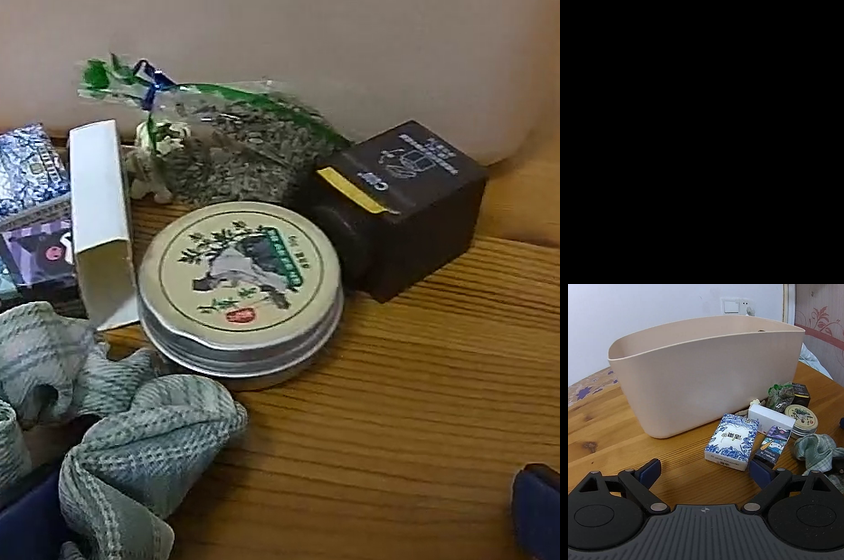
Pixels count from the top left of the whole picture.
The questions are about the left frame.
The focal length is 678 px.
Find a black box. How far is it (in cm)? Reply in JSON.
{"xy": [405, 205], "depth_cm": 17.6}
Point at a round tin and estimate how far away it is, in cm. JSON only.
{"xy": [242, 277], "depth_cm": 17.3}
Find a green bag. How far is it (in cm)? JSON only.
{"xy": [224, 132], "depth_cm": 18.1}
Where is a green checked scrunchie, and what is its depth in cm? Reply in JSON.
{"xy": [62, 404], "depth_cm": 12.8}
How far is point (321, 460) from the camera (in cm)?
16.3
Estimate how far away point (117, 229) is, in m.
0.168
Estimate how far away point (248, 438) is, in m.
0.166
